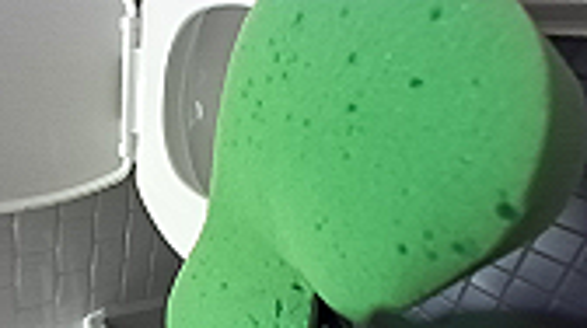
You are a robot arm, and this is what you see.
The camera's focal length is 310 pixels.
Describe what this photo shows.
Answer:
A large green, sponge-like object with small dark holes fills much of the view, close to the camera. Behind it is a white toilet with its lid open on the left. Grey tiled surfaces can be seen around the toilet.
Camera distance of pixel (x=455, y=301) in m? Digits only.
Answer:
0.556
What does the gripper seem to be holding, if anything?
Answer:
Apparently a green sponge, though the grip itself isn't clearly visible
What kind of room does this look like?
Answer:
A bathroom or toilet room with tiles
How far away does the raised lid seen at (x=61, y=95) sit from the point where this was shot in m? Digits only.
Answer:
0.425
